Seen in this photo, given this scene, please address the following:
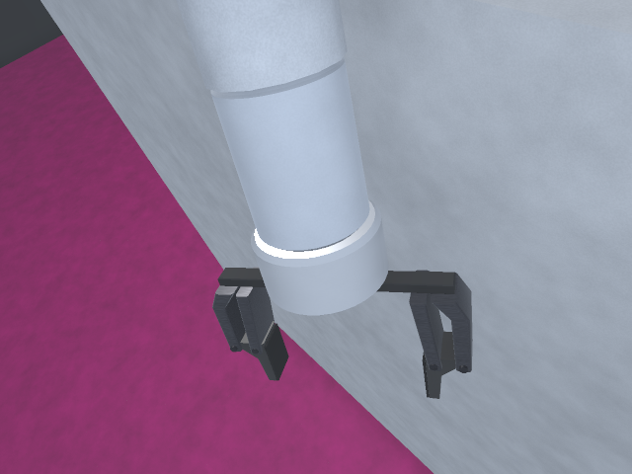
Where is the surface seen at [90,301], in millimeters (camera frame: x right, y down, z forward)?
(-718, 206, 1487)

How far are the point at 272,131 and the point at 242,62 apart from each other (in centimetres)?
2.7

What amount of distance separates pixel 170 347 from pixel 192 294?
0.17 metres

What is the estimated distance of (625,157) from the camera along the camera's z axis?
17.0 centimetres

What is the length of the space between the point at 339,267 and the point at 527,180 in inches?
3.75

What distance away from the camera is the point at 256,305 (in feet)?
0.89

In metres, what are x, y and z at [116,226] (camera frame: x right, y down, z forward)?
(-0.719, -0.037, 1.681)

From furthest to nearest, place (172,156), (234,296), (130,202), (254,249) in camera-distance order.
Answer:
(130,202), (172,156), (234,296), (254,249)

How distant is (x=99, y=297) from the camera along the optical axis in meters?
1.49

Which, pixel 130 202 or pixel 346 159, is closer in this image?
pixel 346 159

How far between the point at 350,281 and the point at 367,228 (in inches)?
1.02

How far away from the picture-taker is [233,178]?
1.955ft

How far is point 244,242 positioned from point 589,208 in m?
0.68

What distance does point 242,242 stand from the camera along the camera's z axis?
2.777ft

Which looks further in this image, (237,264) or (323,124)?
(237,264)

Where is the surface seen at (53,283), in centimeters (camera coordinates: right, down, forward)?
(-88.3, 15.8, 157.5)

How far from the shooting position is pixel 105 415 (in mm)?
1229

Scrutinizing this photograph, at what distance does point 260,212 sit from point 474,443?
514mm

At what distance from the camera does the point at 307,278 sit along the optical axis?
8.24 inches

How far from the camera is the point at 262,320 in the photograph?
11.11 inches

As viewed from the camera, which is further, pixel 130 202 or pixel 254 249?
pixel 130 202

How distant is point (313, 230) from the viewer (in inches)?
7.89

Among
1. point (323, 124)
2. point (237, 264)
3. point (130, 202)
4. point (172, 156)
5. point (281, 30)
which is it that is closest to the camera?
point (281, 30)
